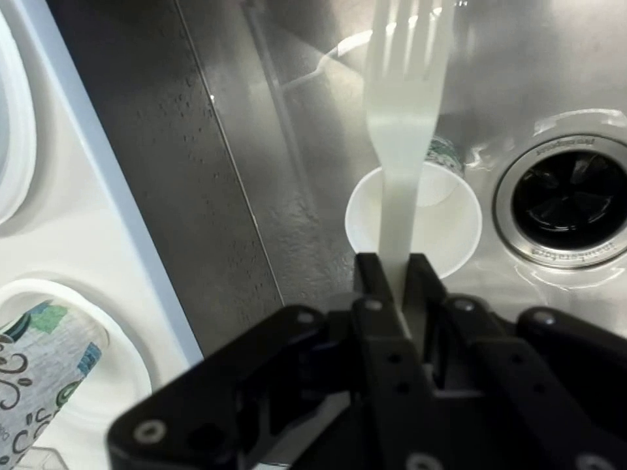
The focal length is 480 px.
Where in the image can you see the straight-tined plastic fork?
[405,117]

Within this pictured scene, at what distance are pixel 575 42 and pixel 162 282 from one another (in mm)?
342

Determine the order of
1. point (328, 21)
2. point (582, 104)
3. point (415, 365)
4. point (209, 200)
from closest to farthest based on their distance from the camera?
point (415, 365) < point (582, 104) < point (328, 21) < point (209, 200)

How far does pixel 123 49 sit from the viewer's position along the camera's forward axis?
13.49 inches

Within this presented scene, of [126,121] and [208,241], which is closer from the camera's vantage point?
[126,121]

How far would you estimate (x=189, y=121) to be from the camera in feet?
1.331

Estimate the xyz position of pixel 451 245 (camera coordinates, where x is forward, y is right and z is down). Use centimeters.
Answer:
(32.5, 9.3, 0.7)

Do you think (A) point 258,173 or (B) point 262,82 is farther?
(A) point 258,173

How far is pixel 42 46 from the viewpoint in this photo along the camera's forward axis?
0.898ft

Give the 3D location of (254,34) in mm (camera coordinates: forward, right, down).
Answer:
(409, -51, -172)

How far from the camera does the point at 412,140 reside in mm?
158

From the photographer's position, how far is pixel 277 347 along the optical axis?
10.7cm

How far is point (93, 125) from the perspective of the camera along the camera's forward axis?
0.302m

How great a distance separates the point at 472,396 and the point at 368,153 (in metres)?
0.349

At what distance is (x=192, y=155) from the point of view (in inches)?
15.86

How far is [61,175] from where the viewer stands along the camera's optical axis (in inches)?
12.17

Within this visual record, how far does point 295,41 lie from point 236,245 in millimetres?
189

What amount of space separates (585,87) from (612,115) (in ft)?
0.096
